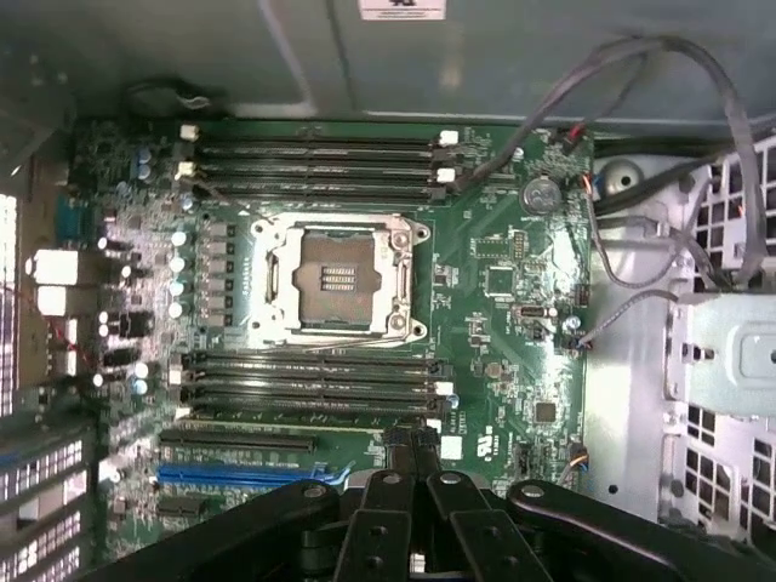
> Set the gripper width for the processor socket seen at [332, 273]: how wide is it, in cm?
About 9.2 centimetres across.
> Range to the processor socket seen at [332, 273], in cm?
Maybe 27.5 centimetres.
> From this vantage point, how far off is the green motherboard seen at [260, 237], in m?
It's 0.278 metres away.
